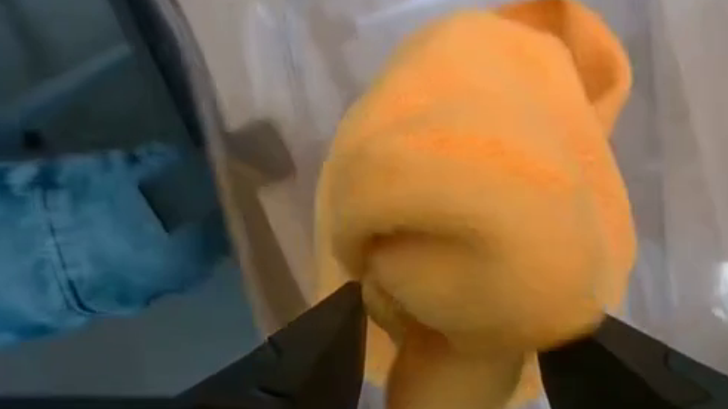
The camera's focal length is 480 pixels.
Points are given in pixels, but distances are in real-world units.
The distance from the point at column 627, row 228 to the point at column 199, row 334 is 849 mm.
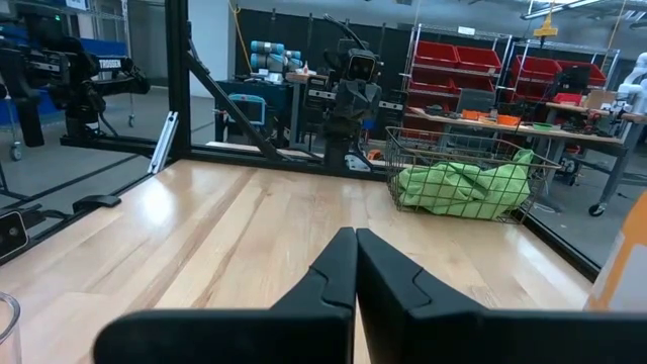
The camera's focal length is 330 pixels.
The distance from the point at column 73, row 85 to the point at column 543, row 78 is 4280 mm.
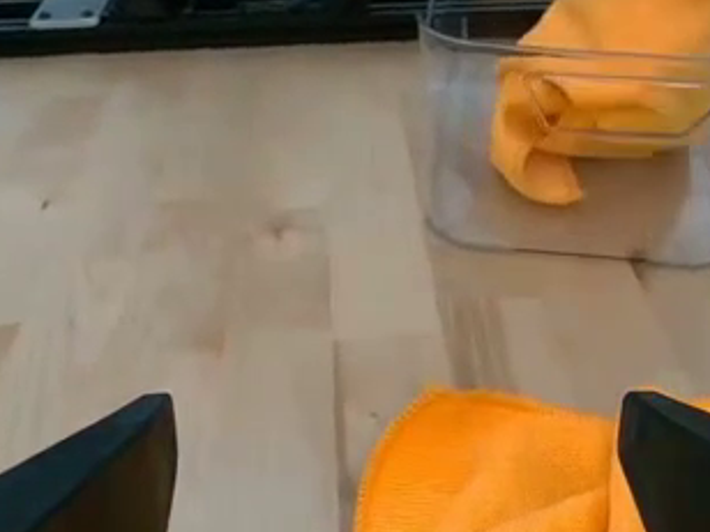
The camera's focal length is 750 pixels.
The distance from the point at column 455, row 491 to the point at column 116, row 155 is 292 mm.
